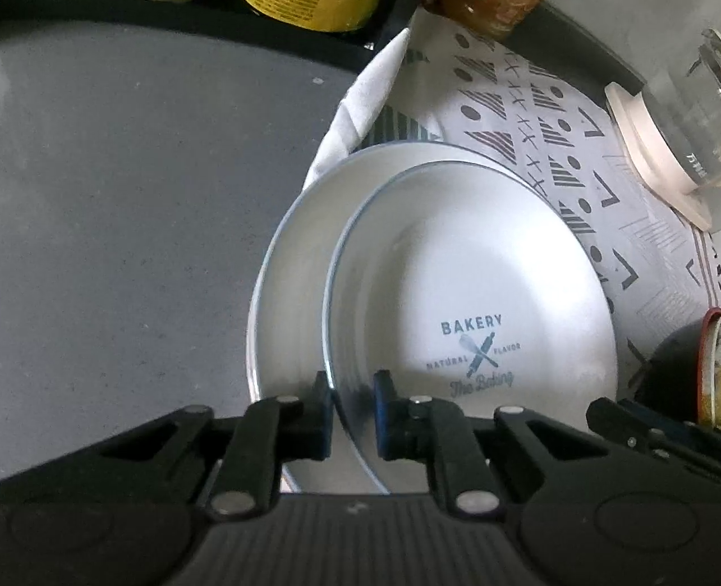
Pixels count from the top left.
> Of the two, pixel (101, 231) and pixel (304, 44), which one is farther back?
pixel (304, 44)
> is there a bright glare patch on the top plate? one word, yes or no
yes
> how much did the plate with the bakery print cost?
Can't tell the price of the plate from a photo.
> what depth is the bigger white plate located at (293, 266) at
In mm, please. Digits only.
159
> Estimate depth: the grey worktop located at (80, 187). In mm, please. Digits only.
174
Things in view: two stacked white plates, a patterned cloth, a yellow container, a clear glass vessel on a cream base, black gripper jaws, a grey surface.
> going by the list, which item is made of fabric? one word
cloth
